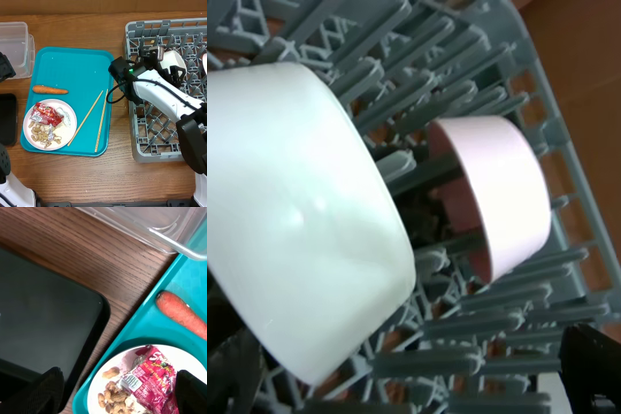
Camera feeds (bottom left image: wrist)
[request] sideways and vertical correction to aim the gripper at the wrapper @ <148, 379>?
[reply] right 0.041 metres and down 0.132 metres
[request] how much further forward from the gripper tips to the wrapper @ <148, 379>
[reply] 0.126 metres
